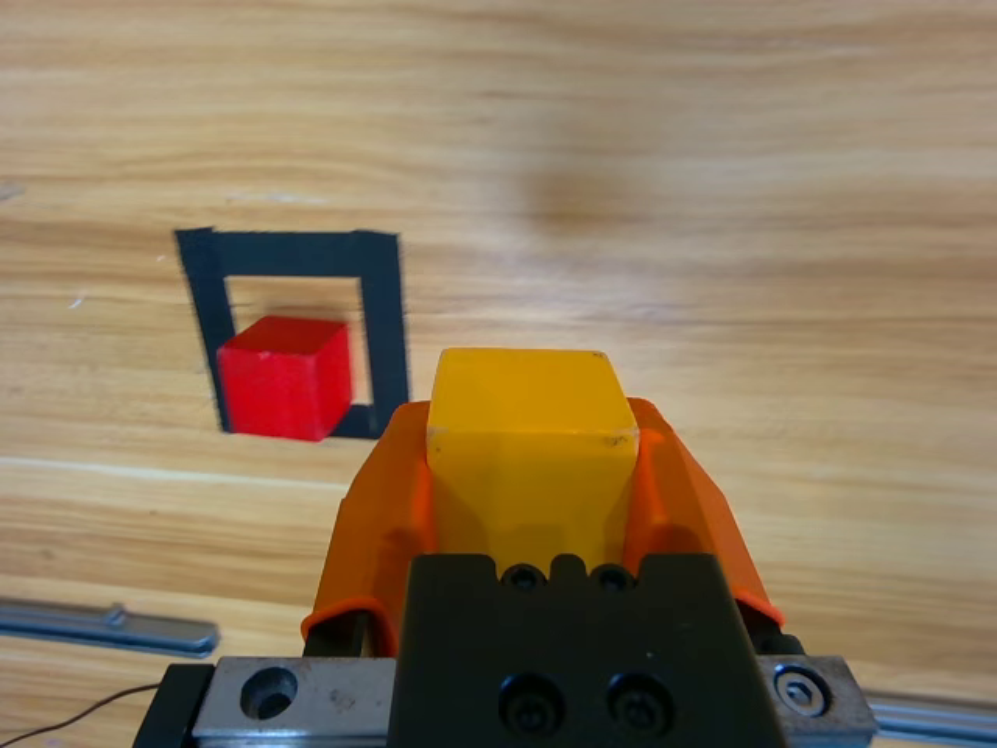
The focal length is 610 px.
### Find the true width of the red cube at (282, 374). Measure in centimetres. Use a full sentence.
The physical width of the red cube at (282, 374) comes out to 5.5 centimetres.

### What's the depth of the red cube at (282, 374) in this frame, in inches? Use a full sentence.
The red cube at (282, 374) is at a depth of 9.6 inches.

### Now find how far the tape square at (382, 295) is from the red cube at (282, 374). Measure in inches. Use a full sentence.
The vector from the red cube at (282, 374) to the tape square at (382, 295) has a length of 2.1 inches.

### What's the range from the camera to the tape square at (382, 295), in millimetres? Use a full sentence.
From where the picture was taken, the tape square at (382, 295) is about 266 millimetres away.

